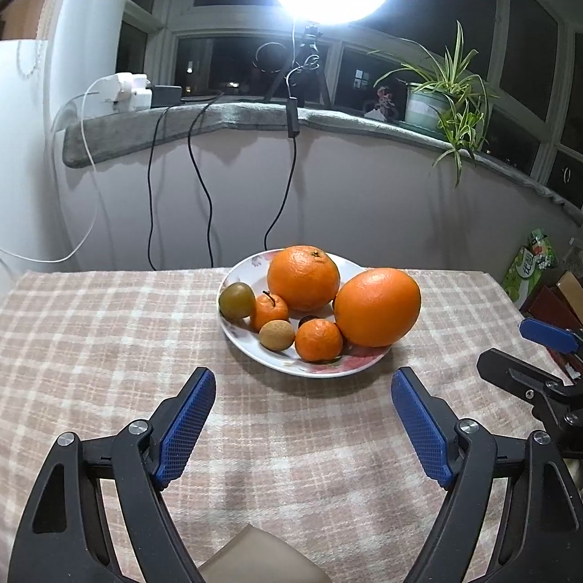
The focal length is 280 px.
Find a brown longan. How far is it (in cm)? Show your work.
Pixel: (277, 333)
Edges: (265, 347), (289, 323)
Size in pixels = √((289 − 265)² + (347 − 323)²) = 34 px
True size ≈ 2.8 cm
Distance from the camera = focal length × true size ÷ size in pixels = 280 × 2.8 ÷ 34 = 23.1 cm
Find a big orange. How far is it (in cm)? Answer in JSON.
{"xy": [376, 307], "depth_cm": 20.5}
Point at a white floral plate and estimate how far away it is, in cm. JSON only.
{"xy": [330, 365], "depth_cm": 22.1}
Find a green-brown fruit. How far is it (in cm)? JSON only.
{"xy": [237, 299], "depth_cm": 22.7}
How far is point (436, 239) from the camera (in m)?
0.591
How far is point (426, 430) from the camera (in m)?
0.076
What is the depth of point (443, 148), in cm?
43.4
